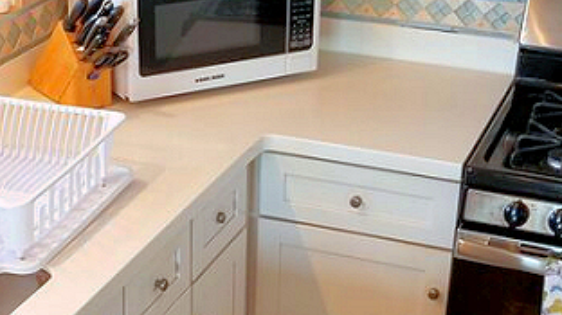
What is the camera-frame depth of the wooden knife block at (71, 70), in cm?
250.4
